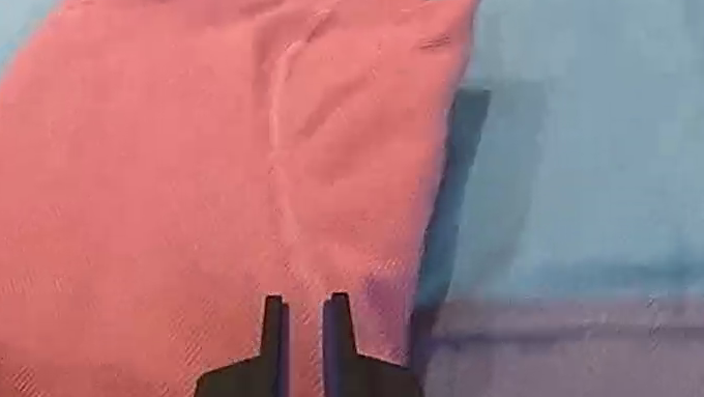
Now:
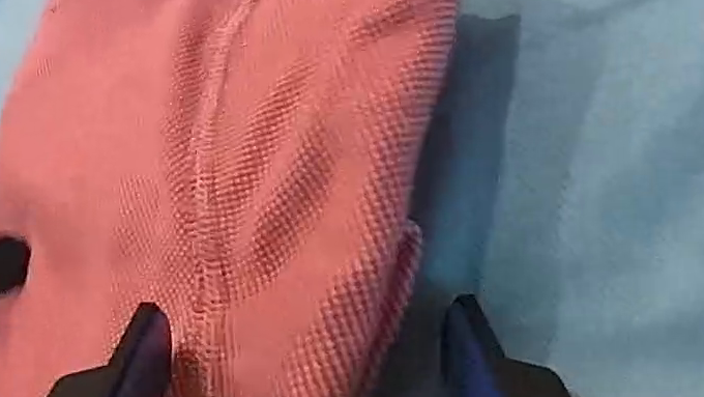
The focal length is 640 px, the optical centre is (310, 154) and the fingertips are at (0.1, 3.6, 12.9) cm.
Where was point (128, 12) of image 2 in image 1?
[180, 27]
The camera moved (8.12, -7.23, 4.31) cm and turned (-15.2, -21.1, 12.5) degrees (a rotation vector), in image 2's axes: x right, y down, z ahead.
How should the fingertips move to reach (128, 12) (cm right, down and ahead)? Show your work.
Same point in image 1: (180, 27)
Lens distortion: small
Without the rotation = (180, 27) rotated by (15.2, 21.1, -12.5) degrees = (371, -153)
Parallax in x = 371 − 128 = 243 px
Pixels from centre = 371 − 310 = 61 px
Depth = (focal length × move right − pixels from centre × move ahead) ÷ parallax = (640 × 8.12 − 61 × 4.31) ÷ 243 = (5196.8 − 262.91) ÷ 243 = 4933.89 ÷ 243 = 20.3 cm
Right of the camera ≈ -6.0 cm
Down from the camera ≈ -4.7 cm
From the fingertips = (right, down, depth) − fingertips = (-6.0, -4.7, 20.3) − (0.1, 3.6, 12.9) = (-6.1, -8.3, 7.4) cm
If I closed now, would that point be between the fingertips? no
